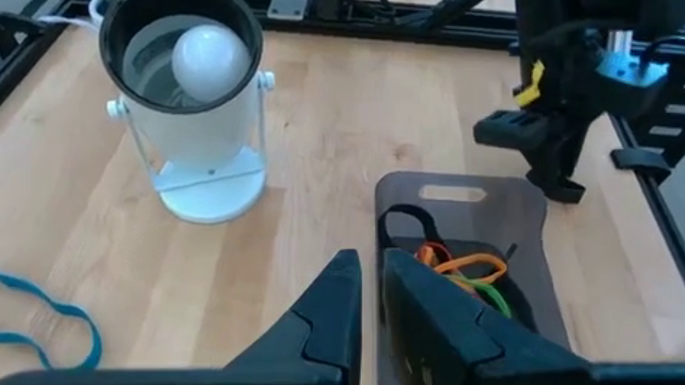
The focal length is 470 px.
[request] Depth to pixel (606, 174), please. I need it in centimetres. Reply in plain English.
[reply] 51.7 cm.
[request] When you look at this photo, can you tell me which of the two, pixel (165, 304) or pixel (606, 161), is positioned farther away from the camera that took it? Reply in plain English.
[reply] Pixel (606, 161).
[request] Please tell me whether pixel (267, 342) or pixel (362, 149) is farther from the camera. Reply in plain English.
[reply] That would be pixel (362, 149).
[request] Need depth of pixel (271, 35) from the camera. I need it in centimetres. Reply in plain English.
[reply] 64.6 cm or so.
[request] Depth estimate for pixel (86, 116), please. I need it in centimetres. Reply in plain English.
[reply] That's 51.8 cm.
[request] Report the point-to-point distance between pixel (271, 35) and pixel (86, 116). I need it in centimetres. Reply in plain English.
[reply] The distance is about 26.7 cm.
